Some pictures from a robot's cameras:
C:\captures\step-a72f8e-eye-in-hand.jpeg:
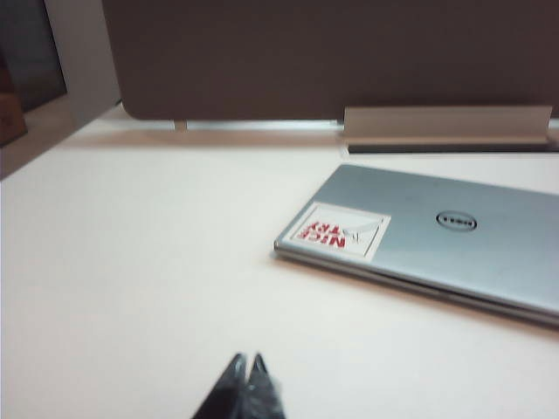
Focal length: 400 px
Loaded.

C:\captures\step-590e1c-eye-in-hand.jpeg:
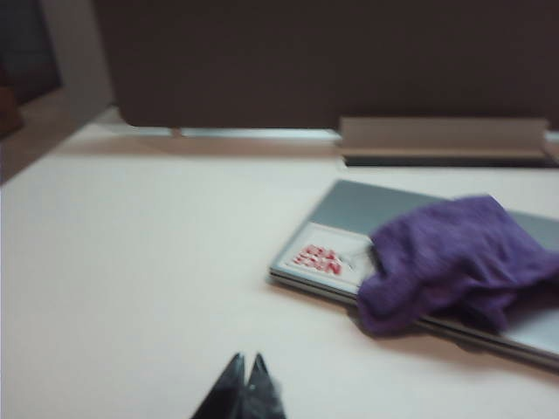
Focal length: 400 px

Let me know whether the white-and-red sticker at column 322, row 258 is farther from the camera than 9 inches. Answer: Yep.
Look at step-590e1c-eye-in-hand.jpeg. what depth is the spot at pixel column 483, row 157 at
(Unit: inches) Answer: 28.4
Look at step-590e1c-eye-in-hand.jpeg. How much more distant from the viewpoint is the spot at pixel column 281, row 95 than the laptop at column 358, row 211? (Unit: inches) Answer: 9.8
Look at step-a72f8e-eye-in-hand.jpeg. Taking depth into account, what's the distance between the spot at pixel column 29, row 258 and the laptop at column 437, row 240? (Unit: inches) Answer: 16.3
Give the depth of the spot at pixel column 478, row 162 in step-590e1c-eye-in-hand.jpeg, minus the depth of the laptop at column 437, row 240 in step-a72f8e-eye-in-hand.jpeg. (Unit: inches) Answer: 12.1
